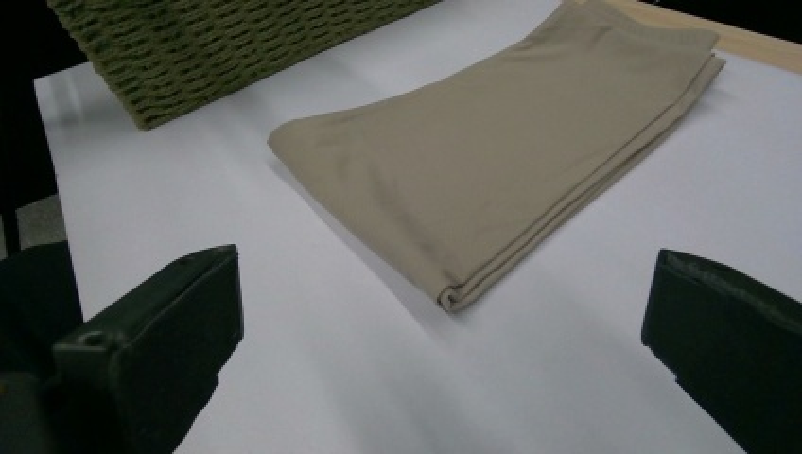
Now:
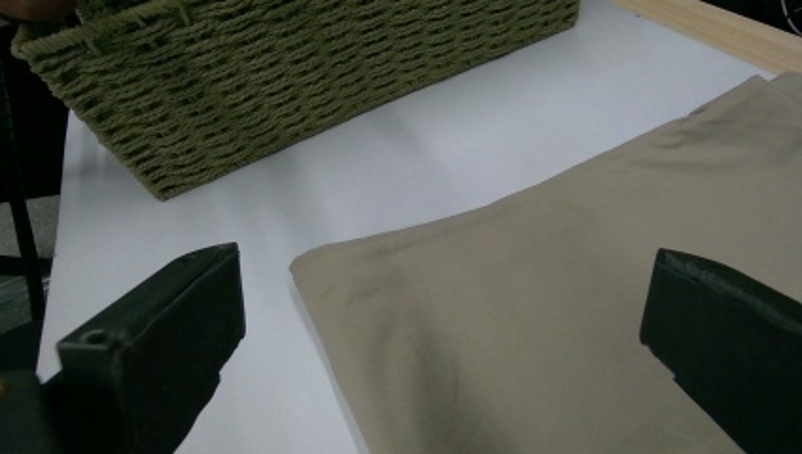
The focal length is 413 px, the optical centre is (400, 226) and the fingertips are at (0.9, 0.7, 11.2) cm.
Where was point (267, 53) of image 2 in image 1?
[228, 2]
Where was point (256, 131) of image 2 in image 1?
[222, 68]
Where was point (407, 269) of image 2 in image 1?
[355, 130]
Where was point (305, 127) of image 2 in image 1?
[261, 68]
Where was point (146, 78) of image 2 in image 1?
[136, 17]
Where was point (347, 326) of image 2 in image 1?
[317, 160]
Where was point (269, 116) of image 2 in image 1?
[232, 56]
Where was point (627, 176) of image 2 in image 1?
[498, 67]
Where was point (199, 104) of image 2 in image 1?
[177, 42]
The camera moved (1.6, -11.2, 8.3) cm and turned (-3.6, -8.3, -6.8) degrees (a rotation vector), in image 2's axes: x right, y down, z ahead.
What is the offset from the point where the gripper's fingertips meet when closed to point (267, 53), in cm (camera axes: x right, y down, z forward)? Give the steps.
In image 1: (228, 2)
Lens distortion: small
Without the rotation = (228, 2) rotated by (3.6, 8.3, 6.8) degrees = (318, -37)
Shift in y = -37 - 53 = -90 px
Pixels from centre = -37 - 226 = -263 px
Depth = (focal length · move down - pixels from centre · move ahead) / shift = (413 · (-11.2) - (-263) · 8.3) / (-90) = (-4625.6 - (-2182.9)) / (-90) = -2442.7 / (-90) = 27.1 cm
Right of the camera = (x - centre x) · depth / focal length = (267 - 400) · 27.1 / 413 = -8.7 cm
Down from the camera = (y - centre y) · depth / focal length = (53 - 226) · 27.1 / 413 = -11.4 cm
From the fingertips = (right, down, depth) - fingertips = (-8.7, -11.4, 27.1) - (0.9, 0.7, 11.2) = (-9.6, -12.1, 15.9) cm
Between the fingers? no
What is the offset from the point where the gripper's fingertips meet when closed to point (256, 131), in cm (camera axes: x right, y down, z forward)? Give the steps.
In image 1: (222, 68)
Lens distortion: small
Without the rotation = (222, 68) rotated by (3.6, 8.3, 6.8) degrees = (306, 29)
Shift in y = 29 - 131 = -102 px
Pixels from centre = 29 - 226 = -197 px
Depth = (focal length · move down - pixels from centre · move ahead) / shift = (413 · (-11.2) - (-197) · 8.3) / (-102) = (-4625.6 - (-1635.1)) / (-102) = -2990.5 / (-102) = 29.3 cm
Right of the camera = (x - centre x) · depth / focal length = (256 - 400) · 29.3 / 413 = -10.2 cm
Down from the camera = (y - centre y) · depth / focal length = (131 - 226) · 29.3 / 413 = -6.7 cm
From the fingertips = (right, down, depth) - fingertips = (-10.2, -6.7, 29.3) - (0.9, 0.7, 11.2) = (-11.1, -7.4, 18.1) cm
Between the fingers? no
